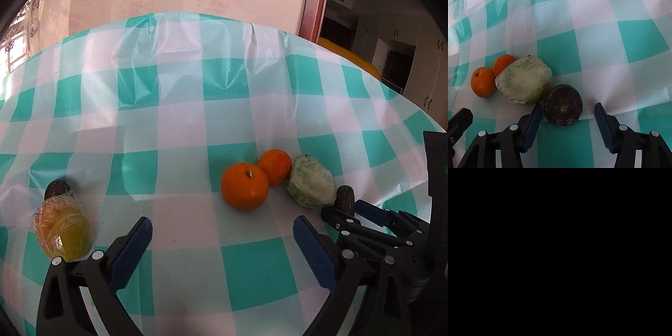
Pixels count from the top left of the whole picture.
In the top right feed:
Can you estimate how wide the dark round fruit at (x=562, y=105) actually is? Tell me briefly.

Close to 3.9 cm.

